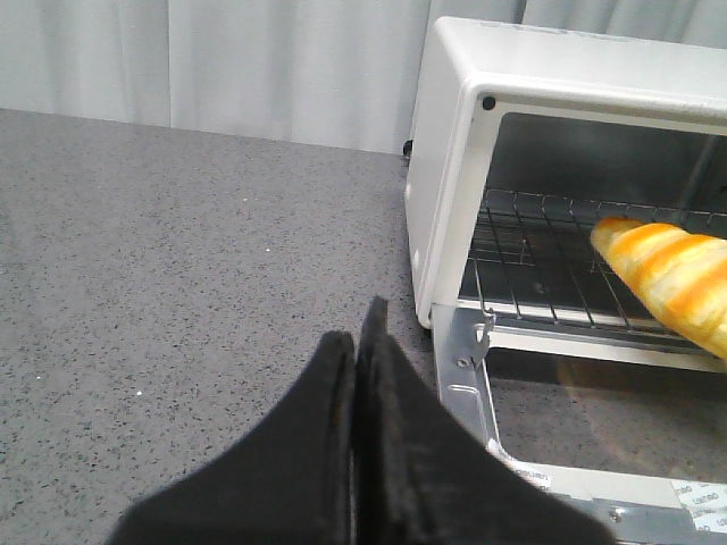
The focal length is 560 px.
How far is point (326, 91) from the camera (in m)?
0.704
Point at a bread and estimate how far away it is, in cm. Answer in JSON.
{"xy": [673, 267], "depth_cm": 33.9}
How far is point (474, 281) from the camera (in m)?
0.425
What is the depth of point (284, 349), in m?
0.399
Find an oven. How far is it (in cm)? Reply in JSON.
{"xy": [559, 375], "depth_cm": 40.5}
